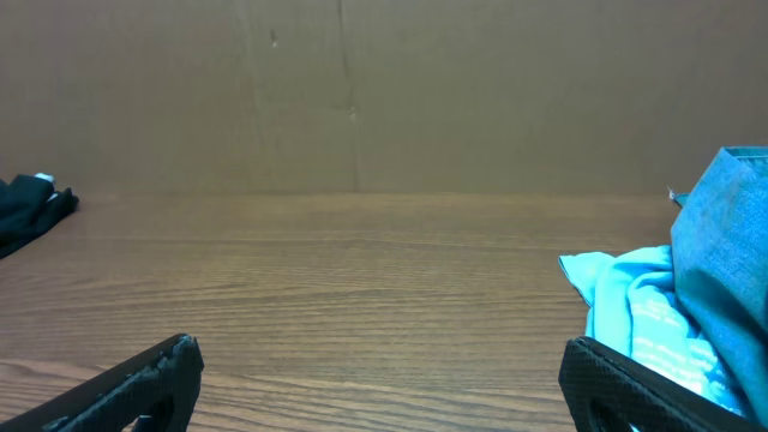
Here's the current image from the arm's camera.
### Gripper needs to go left or right to reach the light-blue garment at column 625, row 283?
A. right
B. left
A. right

### How far should I advance the hand so its fingertips are level with the light-blue garment at column 625, row 283?
A. 34 cm
B. 22 cm
C. 14 cm
B. 22 cm

